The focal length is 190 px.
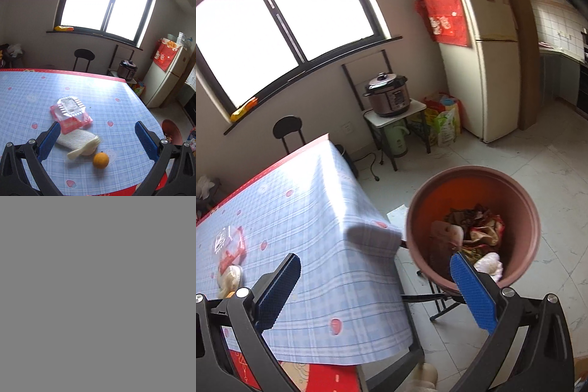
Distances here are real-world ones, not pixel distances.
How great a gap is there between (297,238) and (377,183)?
44.20 inches

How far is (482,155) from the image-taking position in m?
1.35

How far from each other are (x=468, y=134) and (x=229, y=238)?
1.78 m

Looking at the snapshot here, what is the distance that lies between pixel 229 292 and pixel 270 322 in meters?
0.43

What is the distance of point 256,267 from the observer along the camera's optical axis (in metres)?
0.33

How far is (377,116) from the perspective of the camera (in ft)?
4.09

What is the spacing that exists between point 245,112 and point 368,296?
148.4 cm

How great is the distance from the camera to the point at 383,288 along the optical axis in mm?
253

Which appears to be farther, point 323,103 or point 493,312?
point 323,103

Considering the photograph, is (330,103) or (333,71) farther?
(330,103)

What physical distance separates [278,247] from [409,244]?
288 mm

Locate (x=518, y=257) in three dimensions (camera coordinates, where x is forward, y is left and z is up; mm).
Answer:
(279, -243, -112)

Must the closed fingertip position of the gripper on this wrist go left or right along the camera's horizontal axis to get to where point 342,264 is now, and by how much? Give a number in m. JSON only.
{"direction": "left", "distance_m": 0.058}

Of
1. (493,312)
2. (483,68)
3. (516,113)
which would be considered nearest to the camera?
(493,312)

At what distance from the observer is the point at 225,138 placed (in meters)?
0.97

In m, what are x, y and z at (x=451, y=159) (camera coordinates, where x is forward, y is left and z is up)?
(1.407, -0.476, 0.288)

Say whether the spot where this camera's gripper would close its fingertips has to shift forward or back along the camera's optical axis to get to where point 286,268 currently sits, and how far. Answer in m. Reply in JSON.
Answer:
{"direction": "back", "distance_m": 0.044}

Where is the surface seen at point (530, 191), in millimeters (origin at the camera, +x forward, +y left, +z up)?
(1033, -976, 35)

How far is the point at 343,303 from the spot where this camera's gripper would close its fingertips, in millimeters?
142

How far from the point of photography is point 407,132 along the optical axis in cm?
144.5

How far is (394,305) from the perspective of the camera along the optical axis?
0.25m

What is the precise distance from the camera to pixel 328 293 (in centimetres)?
23.3

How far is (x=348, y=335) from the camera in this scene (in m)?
0.18

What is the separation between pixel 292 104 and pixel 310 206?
3.821 feet

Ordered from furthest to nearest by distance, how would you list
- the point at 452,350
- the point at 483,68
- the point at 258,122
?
the point at 258,122 > the point at 483,68 > the point at 452,350

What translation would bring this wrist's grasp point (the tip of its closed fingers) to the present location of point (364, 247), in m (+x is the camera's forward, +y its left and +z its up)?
(0.159, 0.032, -0.042)

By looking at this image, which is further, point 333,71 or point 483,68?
point 333,71
